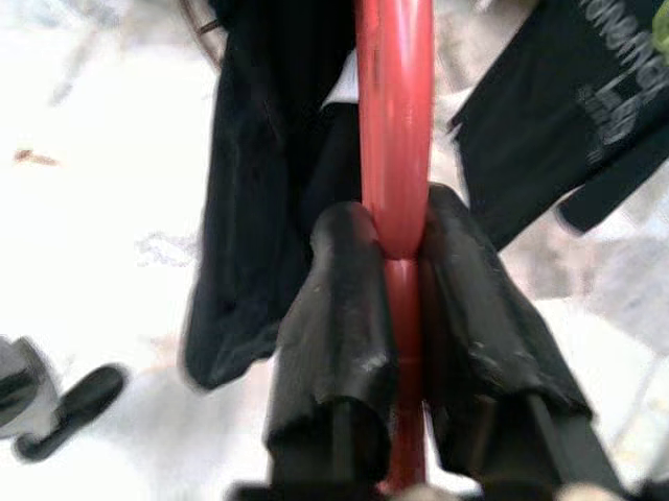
the spot at (157, 194) depth estimate: 93 centimetres
the spot at (147, 290) distance from viewpoint: 82 centimetres
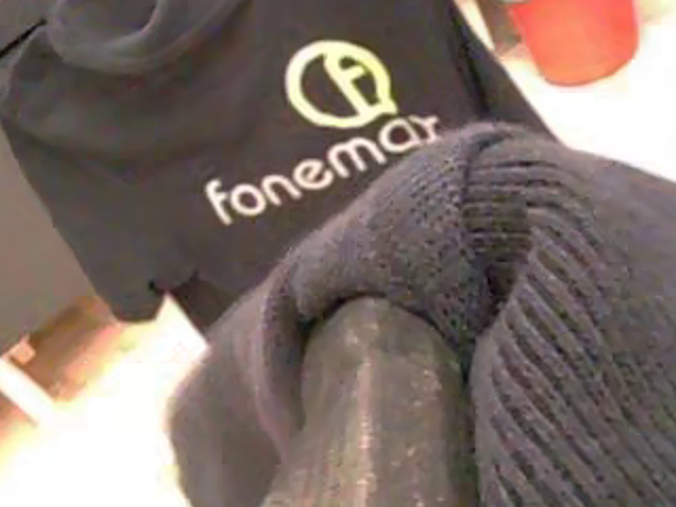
the spot at (455, 70) depth estimate: 53 centimetres
the spot at (467, 222) distance from viewpoint: 8 centimetres
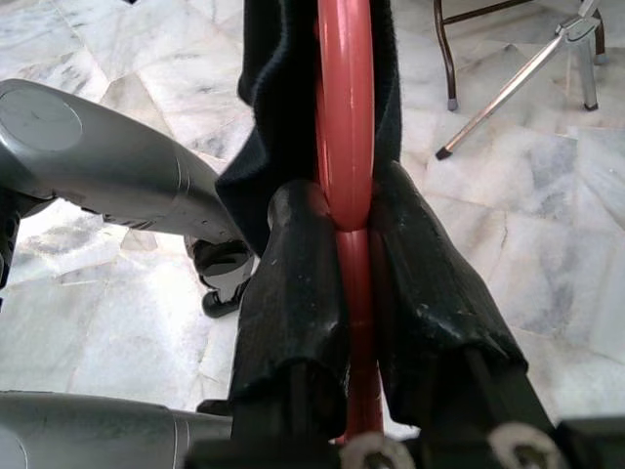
the spot at (399, 175) depth estimate: 8 centimetres
the spot at (71, 177) distance from viewpoint: 26 centimetres
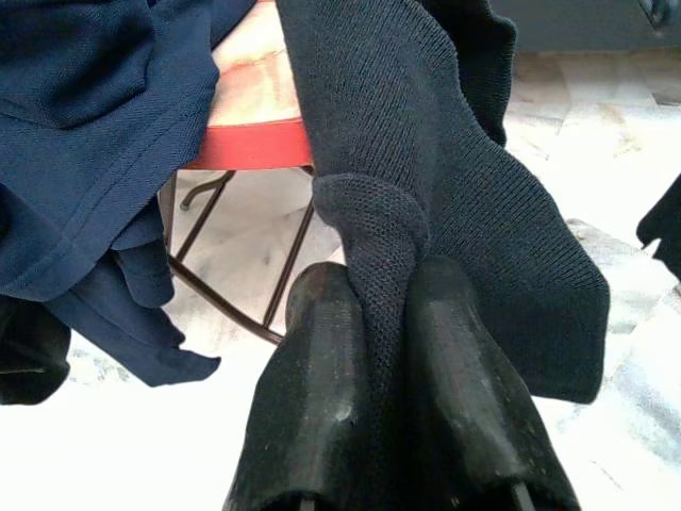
the spot at (277, 79) depth estimate: 17 centimetres
the spot at (352, 323) distance from viewpoint: 7 centimetres
